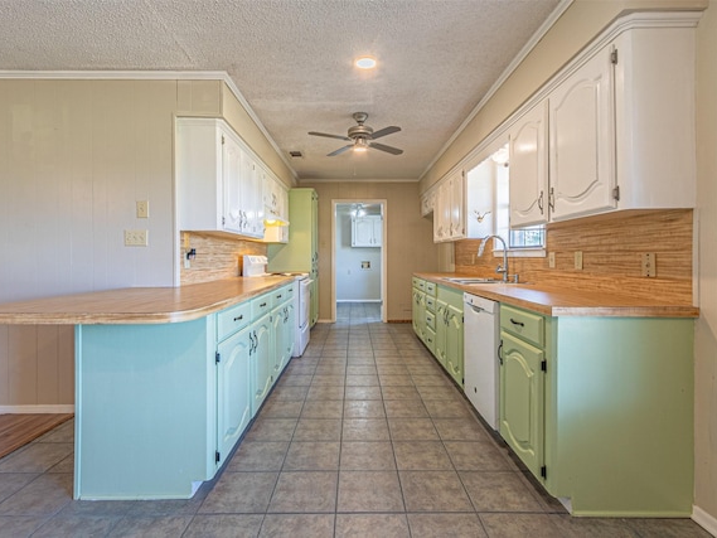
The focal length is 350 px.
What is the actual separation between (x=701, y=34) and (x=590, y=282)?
1.24 meters

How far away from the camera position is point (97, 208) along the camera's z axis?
2483mm

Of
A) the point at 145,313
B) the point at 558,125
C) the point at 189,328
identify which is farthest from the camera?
the point at 558,125

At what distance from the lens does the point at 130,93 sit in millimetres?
2481

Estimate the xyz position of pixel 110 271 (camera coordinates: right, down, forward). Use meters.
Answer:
(-1.75, 0.02, 2.48)

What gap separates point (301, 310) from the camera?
13.3 feet

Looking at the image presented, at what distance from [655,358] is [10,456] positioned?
327 cm

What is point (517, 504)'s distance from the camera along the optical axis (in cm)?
158

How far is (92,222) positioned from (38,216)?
14.7 inches

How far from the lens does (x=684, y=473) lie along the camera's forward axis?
4.82 feet

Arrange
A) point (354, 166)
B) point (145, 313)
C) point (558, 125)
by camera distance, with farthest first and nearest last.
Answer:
1. point (354, 166)
2. point (558, 125)
3. point (145, 313)

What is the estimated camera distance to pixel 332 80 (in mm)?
2634

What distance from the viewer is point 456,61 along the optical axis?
2389 mm

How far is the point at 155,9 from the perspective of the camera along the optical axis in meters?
1.89

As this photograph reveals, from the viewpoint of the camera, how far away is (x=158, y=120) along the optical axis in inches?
97.9

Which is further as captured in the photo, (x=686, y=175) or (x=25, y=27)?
(x=25, y=27)

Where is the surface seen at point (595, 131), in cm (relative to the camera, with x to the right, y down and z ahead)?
(109, -64, 164)

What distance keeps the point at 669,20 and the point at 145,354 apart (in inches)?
103

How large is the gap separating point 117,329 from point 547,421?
1.92 meters

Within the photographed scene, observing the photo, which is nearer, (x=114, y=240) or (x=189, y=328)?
(x=189, y=328)

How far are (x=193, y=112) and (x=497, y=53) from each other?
6.89ft

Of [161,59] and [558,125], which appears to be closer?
[558,125]

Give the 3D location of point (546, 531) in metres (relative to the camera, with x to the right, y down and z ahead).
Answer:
(0.76, 1.06, 1.43)
